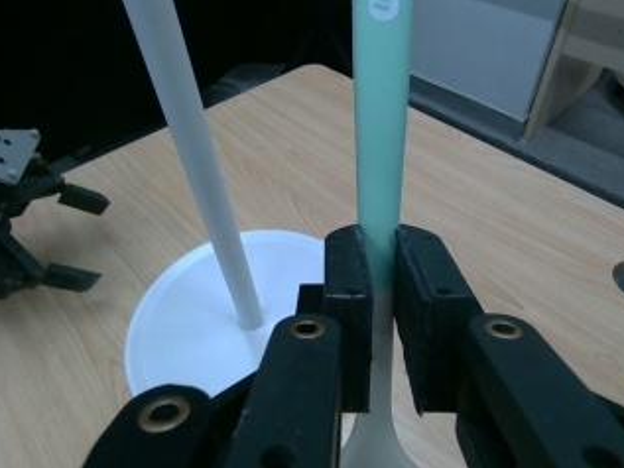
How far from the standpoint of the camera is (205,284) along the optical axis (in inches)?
15.40

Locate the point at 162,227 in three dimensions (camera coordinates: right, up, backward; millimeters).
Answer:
(-156, 7, -461)

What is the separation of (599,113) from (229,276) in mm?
1785

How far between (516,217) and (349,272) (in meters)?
0.409

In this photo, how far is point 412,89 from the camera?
1.710 meters

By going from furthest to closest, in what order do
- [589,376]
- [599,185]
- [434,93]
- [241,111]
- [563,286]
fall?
[434,93] > [599,185] > [241,111] > [563,286] > [589,376]

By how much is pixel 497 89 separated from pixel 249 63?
1008 millimetres

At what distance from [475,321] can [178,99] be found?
0.174m

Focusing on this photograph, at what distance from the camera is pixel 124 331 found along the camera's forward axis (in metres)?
0.376

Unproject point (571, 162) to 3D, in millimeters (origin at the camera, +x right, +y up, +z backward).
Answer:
(874, 242, -1375)

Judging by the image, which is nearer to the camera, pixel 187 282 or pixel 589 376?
pixel 589 376

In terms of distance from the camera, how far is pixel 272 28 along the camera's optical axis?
1.740 meters

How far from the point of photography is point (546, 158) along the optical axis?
140.1 centimetres

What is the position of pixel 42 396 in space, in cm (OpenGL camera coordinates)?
(-20.6, -12.5, -34.2)

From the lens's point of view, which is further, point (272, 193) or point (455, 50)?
point (455, 50)

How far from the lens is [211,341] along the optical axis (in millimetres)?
350

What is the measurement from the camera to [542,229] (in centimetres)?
42.1

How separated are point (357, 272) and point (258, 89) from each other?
2.021 feet

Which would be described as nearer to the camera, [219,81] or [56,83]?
[56,83]

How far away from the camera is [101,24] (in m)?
1.362

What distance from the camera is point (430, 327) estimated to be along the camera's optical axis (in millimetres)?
75

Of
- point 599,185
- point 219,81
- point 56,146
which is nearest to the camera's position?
point 599,185

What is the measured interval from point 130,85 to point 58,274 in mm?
1360
